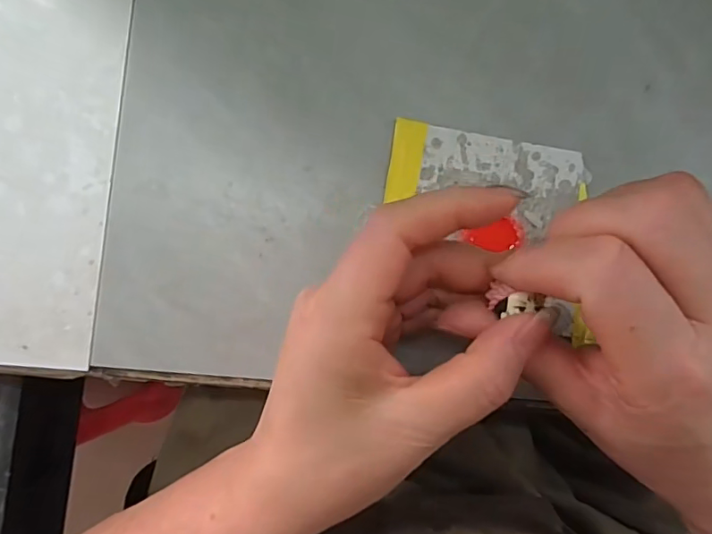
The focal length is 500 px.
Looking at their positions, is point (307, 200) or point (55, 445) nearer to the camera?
point (307, 200)

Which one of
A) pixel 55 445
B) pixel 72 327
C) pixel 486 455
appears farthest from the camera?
pixel 55 445

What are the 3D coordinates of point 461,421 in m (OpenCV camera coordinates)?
(0.035, 0.051, 0.162)

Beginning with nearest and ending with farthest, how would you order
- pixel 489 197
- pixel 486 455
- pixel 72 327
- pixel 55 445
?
pixel 489 197 < pixel 72 327 < pixel 486 455 < pixel 55 445

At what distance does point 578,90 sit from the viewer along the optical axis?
0.794ft

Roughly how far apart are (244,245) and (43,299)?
0.09 meters

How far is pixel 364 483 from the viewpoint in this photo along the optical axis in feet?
0.55

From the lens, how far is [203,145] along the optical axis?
0.752ft

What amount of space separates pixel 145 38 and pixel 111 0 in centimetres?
2.1

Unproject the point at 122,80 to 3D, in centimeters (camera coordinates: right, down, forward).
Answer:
(-10.2, -8.2, 22.8)

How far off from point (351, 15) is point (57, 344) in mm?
197

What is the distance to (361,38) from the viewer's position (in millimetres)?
236

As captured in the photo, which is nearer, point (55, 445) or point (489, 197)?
point (489, 197)

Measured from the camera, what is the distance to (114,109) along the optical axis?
0.746 ft

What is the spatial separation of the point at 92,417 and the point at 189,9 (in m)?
0.66

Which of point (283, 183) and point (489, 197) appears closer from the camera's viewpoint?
point (489, 197)

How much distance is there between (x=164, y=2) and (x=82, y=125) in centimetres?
6.6

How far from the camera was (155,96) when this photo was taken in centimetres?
22.9

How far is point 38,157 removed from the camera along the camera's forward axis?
0.736 ft

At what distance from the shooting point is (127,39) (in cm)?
22.9

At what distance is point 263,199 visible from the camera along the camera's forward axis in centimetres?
22.8

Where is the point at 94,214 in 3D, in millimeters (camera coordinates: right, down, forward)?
(-113, -23, 225)

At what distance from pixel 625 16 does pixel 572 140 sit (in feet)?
0.23
